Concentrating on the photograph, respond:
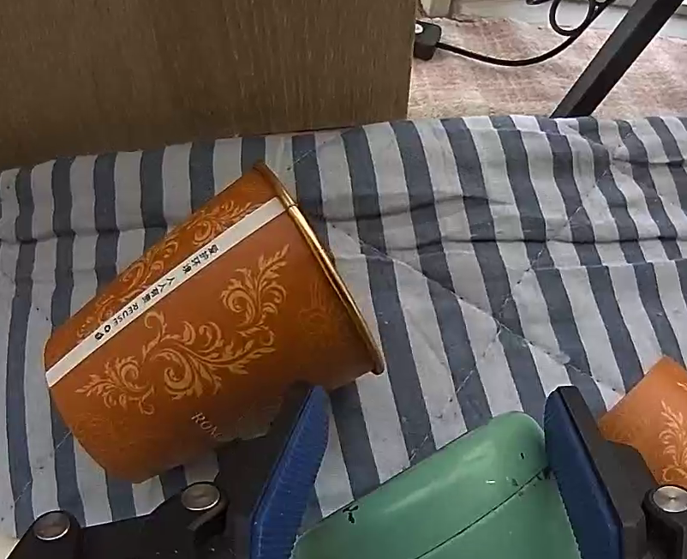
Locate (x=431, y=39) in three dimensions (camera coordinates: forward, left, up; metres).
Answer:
(0.251, -0.042, 0.124)

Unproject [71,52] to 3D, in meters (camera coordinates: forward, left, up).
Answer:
(0.170, 0.108, 0.083)

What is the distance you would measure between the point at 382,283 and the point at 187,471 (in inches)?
3.58

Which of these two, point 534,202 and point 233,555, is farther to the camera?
point 534,202

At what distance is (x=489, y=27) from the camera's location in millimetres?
259

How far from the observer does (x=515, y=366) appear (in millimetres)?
168

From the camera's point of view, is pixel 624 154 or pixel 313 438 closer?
pixel 313 438

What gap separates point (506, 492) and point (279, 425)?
0.047 m

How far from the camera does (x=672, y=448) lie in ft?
0.356

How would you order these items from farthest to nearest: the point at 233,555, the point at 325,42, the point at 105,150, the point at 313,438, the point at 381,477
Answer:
the point at 105,150 → the point at 325,42 → the point at 381,477 → the point at 313,438 → the point at 233,555

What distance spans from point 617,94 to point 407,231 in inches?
5.73

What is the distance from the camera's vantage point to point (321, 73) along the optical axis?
195 mm

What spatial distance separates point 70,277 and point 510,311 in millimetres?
164

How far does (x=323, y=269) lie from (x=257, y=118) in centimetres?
11.5

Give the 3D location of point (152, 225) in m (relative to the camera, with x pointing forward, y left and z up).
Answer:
(0.196, 0.075, 0.020)

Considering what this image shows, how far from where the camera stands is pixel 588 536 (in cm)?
7.4

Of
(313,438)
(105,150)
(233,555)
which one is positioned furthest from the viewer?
(105,150)

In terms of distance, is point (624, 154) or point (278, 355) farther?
point (624, 154)

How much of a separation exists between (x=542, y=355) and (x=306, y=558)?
0.106 m

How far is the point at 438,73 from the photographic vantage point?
247 mm

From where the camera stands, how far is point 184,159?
0.204 m

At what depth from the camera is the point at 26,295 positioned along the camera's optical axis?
0.178 meters

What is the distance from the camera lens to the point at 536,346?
170 mm
